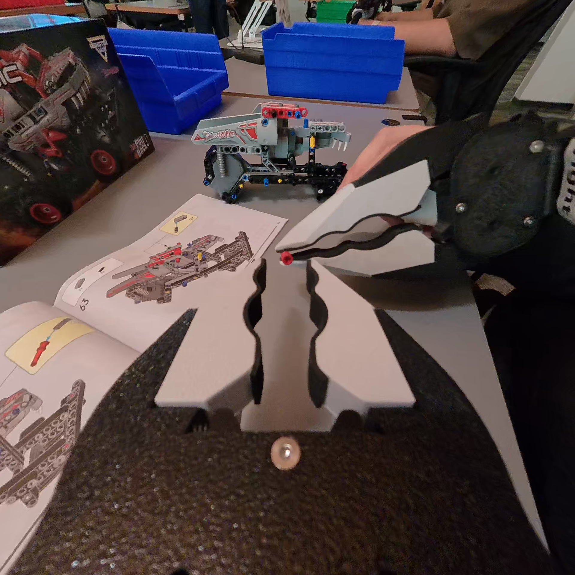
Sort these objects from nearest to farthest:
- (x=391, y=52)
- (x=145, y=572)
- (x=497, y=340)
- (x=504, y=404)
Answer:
(x=145, y=572)
(x=504, y=404)
(x=497, y=340)
(x=391, y=52)

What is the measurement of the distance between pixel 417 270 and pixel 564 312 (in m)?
0.138

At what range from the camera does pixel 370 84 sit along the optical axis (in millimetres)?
507

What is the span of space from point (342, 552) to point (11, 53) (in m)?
0.384

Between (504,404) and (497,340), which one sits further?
(497,340)

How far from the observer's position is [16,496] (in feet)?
0.409

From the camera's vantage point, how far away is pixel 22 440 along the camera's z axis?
0.136 m

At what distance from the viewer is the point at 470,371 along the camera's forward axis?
6.83 inches

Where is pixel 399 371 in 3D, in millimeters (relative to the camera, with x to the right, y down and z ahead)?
(33, 25, 72)

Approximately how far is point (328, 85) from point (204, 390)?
2.184ft

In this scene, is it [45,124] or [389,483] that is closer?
[389,483]

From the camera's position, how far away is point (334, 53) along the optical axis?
47.8 centimetres

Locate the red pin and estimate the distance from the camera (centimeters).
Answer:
(285, 258), 16.5 centimeters

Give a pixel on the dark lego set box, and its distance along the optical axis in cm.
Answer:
(62, 124), 25.2 cm

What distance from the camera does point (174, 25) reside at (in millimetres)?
2387

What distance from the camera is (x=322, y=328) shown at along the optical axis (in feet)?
0.340

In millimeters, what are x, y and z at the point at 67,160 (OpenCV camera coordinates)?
(-240, -139, 263)

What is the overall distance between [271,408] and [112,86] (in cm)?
40.9

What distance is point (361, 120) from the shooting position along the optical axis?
0.470 metres

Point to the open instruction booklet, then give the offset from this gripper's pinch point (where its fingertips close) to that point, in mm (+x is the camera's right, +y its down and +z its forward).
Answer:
(174, 264), offset (-108, -7, 77)
